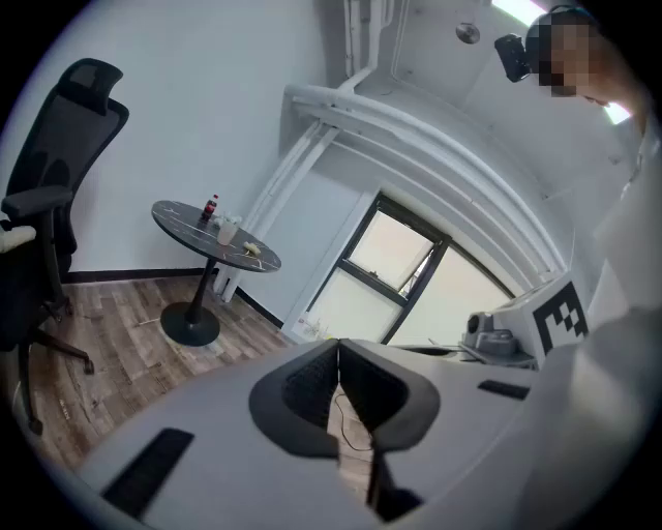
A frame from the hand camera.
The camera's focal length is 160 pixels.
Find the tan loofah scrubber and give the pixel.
no tan loofah scrubber in this image
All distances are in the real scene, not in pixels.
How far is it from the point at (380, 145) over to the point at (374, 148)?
14 cm
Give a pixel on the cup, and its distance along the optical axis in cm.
(227, 232), 62 cm
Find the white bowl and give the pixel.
not in frame
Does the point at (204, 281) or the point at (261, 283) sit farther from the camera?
the point at (261, 283)
